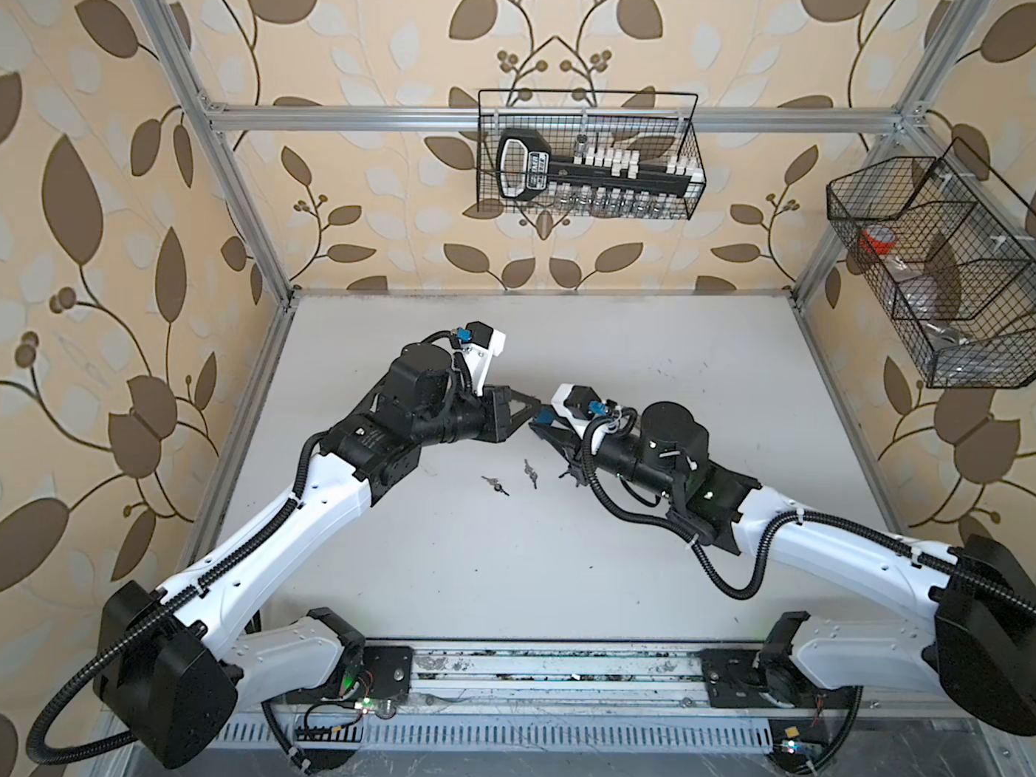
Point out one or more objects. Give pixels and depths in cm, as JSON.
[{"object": "aluminium frame profile", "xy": [213, 122], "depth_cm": 93.9}, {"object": "red capped clear bottle", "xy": [879, 240], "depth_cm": 89.4}, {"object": "aluminium base rail", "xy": [633, 696], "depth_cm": 74.2}]
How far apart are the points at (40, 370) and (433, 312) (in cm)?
69.4
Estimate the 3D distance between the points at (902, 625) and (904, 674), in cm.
4.2
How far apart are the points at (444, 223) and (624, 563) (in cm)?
73.2
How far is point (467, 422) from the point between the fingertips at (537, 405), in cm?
12.7
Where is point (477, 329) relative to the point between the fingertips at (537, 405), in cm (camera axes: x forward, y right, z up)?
-5.5, -7.8, 9.9
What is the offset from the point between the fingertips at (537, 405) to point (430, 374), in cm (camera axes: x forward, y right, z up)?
-16.0, -12.1, 4.8
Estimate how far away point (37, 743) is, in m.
0.370
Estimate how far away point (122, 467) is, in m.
0.767
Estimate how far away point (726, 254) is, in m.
1.185
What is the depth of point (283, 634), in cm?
58.5
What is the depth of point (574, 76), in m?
0.897
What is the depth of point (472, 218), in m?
1.119
